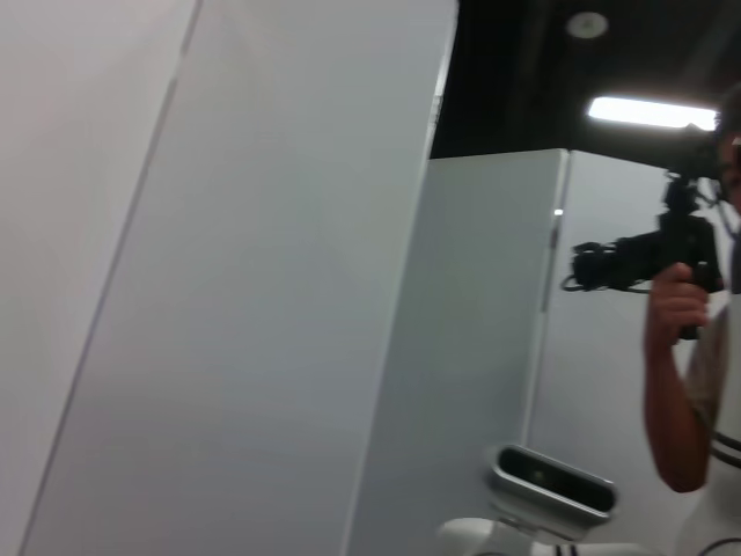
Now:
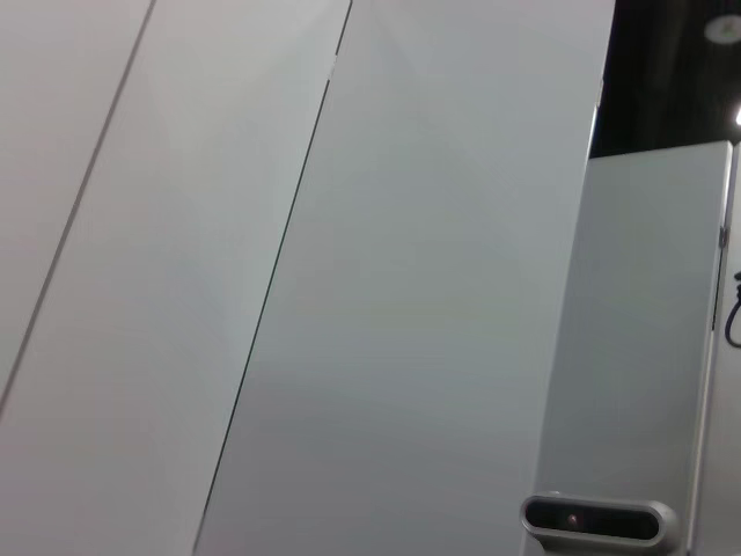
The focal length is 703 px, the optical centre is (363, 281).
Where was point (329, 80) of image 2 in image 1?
[174, 80]
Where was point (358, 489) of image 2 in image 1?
[191, 490]
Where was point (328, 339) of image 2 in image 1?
[166, 343]
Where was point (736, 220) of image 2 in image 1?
[567, 223]
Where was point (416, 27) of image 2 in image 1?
[262, 31]
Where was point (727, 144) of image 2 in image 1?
[561, 152]
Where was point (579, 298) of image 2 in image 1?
[426, 291]
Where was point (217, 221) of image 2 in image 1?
[42, 228]
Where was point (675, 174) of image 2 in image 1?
[515, 177]
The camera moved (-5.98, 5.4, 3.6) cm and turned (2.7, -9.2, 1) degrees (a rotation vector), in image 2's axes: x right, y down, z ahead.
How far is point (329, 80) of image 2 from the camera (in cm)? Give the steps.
Same point in image 1: (174, 80)
Lens distortion: small
Without the rotation = (174, 80) rotated by (-2.7, 9.2, -1) degrees = (290, 123)
Shift in y = 123 - 80 = 43 px
Pixels from centre = 123 - 281 = -158 px
Depth = (focal length × move down - pixels from centre × move ahead) / shift = (703 × 5.4 - (-158) × 3.6) / 43 = (3796.2 - (-568.8)) / 43 = 4365 / 43 = 101.5 cm
